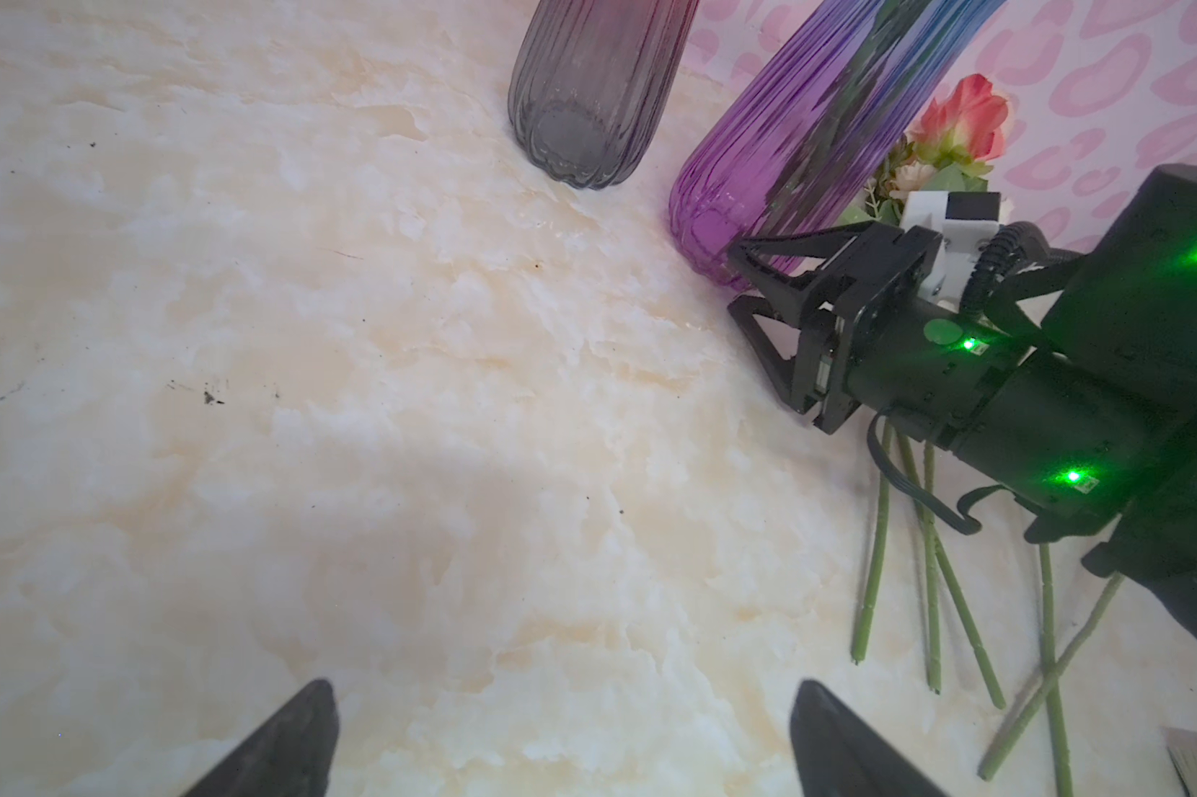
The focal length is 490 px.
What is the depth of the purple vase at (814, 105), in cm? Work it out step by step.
True span: about 8.4 cm
Edges: (766, 65), (881, 161)
Span in the image = sqrt((881 - 766)^2 + (161 - 65)^2) = 150 px
Distance from the camera = focal length * true span / span in the image = 490 * 8.4 / 150 = 27.4 cm
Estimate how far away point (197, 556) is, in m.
0.183
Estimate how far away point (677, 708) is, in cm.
22.3
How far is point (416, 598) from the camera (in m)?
0.203
